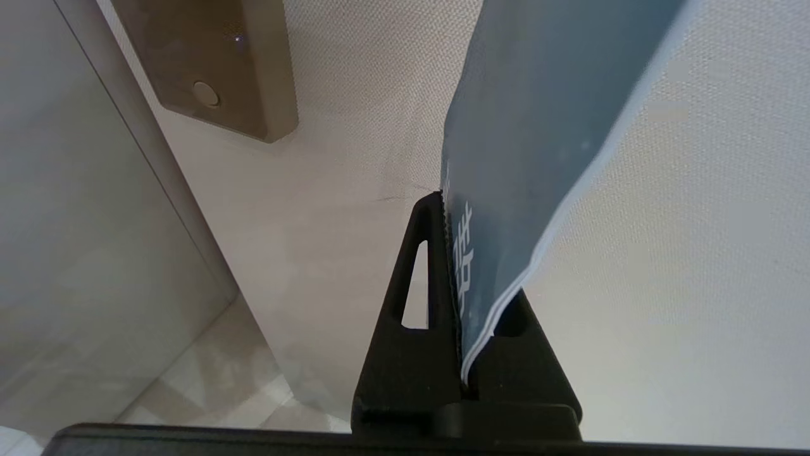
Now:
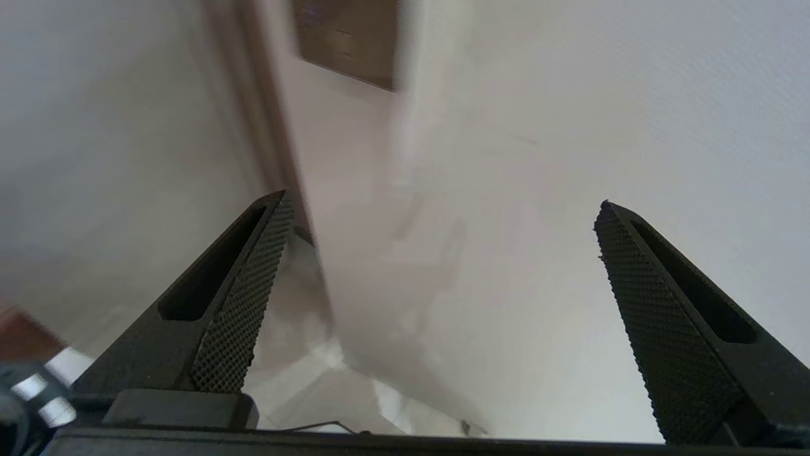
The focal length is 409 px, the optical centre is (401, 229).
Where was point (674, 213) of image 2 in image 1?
[575, 259]
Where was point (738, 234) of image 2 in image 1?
[638, 278]
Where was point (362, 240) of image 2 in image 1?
[285, 283]
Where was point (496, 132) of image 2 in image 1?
[389, 180]
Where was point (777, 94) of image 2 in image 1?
[647, 147]
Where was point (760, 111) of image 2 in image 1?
[635, 163]
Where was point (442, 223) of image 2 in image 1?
[358, 268]
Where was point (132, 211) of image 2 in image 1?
[41, 257]
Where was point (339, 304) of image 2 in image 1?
[278, 344]
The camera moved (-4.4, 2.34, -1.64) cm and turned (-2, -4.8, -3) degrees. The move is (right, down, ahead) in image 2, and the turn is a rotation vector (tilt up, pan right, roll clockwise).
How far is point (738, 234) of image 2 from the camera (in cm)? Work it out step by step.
In image 1: (638, 278)
Lens distortion: too large to triangulate
Depth ≈ 22.1 cm
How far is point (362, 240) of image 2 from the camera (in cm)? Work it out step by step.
In image 1: (285, 283)
Lens distortion: small
Without the rotation = (285, 283) rotated by (2, 4.8, 3) degrees = (319, 262)
Parallax in x = 319 - 362 = -43 px
Pixels from centre = 319 - 401 = -82 px
Depth = (focal length * move right - pixels from centre * move ahead) / parallax = (409 * (-4.4) - (-82) * (-1.64)) / (-43) = (-1799.6 - 134.48) / (-43) = -1934.08 / (-43) = 45.0 cm
